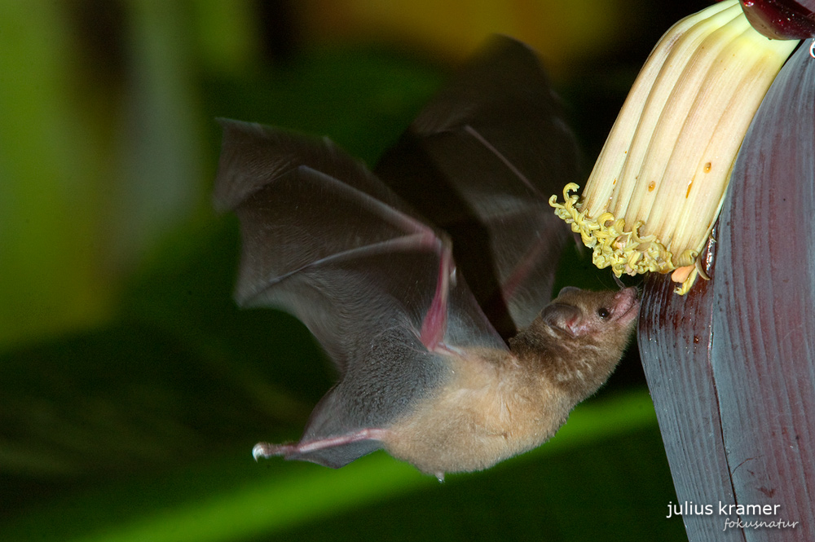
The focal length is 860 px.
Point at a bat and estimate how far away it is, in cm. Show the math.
Position in the image: (416, 279)
Edge pixels: (383, 158), (500, 458)
Apparent size = √((500 - 383)² + (458 - 158)²) = 322 px
True size ≈ 7.2 cm
Distance from the camera = focal length · true size / apparent size = 860 · 7.2 / 322 = 19.2 cm
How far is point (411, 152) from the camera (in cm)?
21.8
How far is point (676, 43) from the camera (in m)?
0.144
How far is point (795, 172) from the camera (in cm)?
12.9
